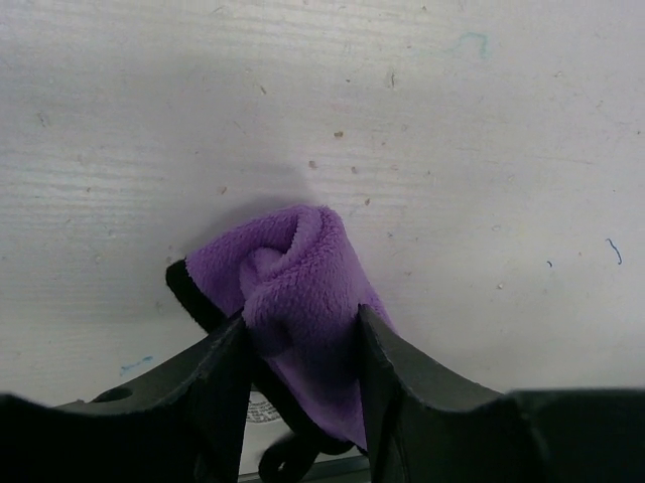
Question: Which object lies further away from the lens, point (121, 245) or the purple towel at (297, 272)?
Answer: point (121, 245)

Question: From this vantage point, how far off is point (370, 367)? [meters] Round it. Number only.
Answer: 0.10

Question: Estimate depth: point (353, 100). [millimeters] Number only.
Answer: 151

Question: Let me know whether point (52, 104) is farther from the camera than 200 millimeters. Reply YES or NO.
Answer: NO.

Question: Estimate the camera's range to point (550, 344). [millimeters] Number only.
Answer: 241

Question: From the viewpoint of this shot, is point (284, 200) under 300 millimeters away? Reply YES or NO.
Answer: YES.

